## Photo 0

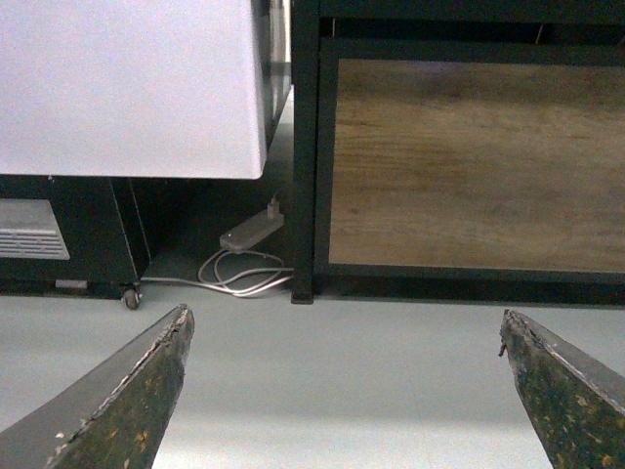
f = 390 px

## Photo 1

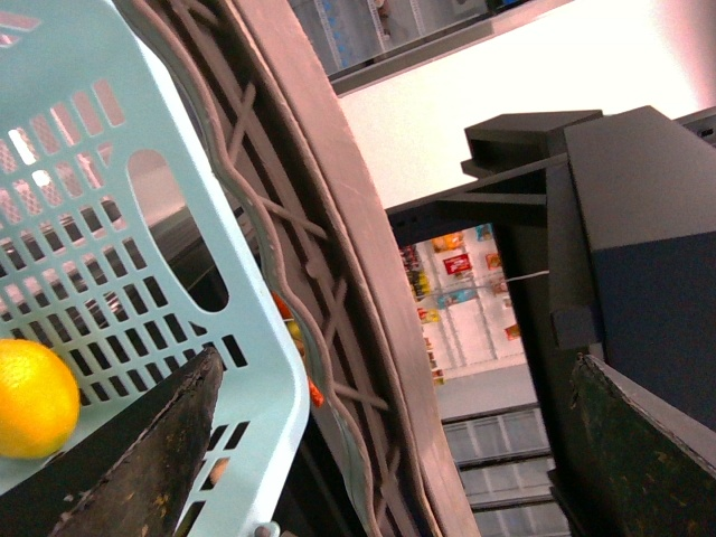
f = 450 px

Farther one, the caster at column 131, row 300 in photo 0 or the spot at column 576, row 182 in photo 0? I think the caster at column 131, row 300 in photo 0.
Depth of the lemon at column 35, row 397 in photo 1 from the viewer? Estimated at 26.2cm.
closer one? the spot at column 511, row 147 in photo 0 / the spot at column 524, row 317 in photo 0 The spot at column 524, row 317 in photo 0, by the look of it.
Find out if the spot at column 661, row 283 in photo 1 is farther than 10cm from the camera Yes
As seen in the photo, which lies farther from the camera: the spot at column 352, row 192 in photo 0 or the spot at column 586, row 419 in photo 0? It's the spot at column 352, row 192 in photo 0.
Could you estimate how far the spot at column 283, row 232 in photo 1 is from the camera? The spot at column 283, row 232 in photo 1 sits about 7.5cm away.
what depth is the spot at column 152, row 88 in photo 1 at Its depth is about 25.0cm.
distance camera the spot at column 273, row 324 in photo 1 The camera is 29.7cm from the spot at column 273, row 324 in photo 1.
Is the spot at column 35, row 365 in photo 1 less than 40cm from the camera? Yes
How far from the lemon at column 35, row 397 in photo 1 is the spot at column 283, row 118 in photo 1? About 28.0cm.
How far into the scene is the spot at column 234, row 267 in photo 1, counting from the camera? Around 28.2cm.
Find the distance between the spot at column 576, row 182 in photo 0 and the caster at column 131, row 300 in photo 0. Best guess: 95.2cm.
